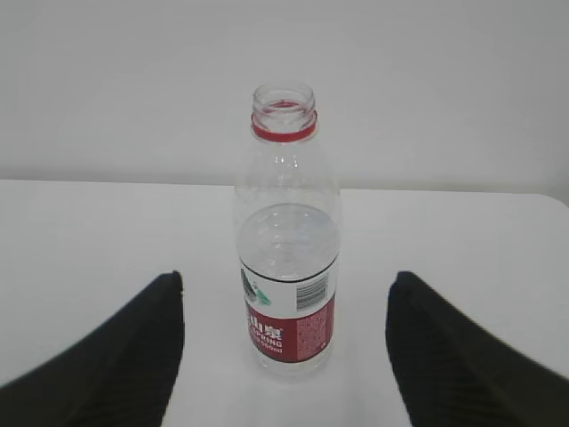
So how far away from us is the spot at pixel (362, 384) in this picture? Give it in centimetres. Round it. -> 32
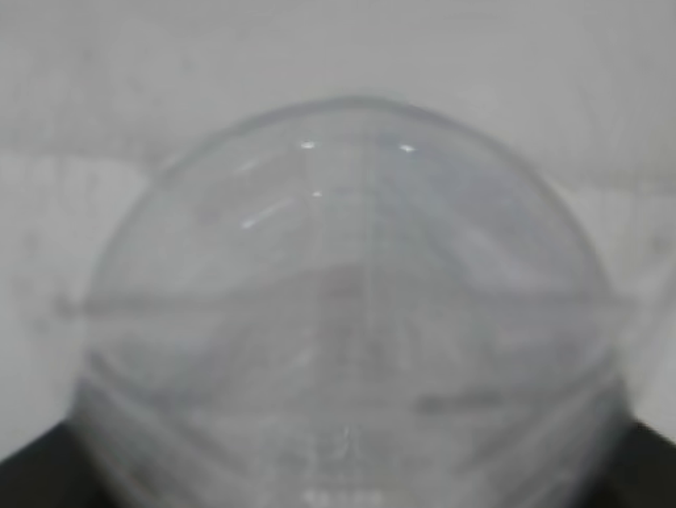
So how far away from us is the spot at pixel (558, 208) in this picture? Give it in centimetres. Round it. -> 29
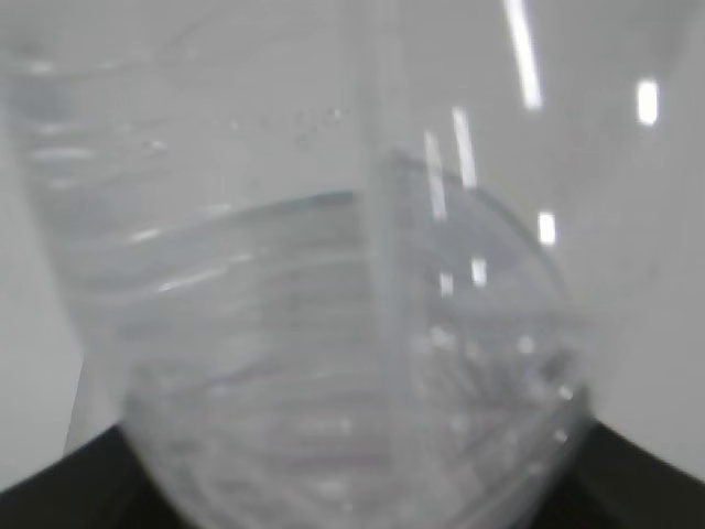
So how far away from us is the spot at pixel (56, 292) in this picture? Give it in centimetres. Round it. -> 41
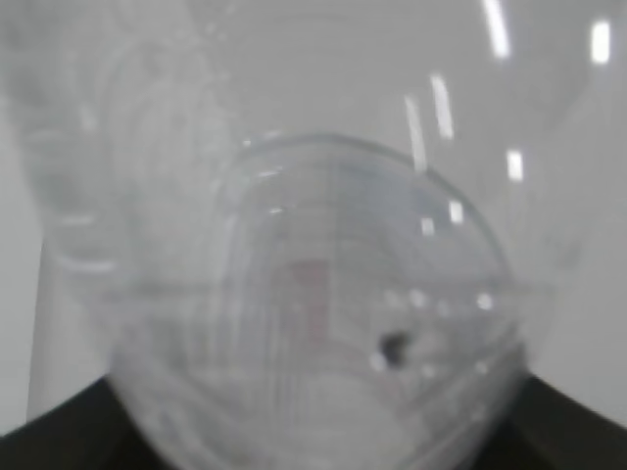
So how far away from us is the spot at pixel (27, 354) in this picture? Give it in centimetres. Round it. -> 45
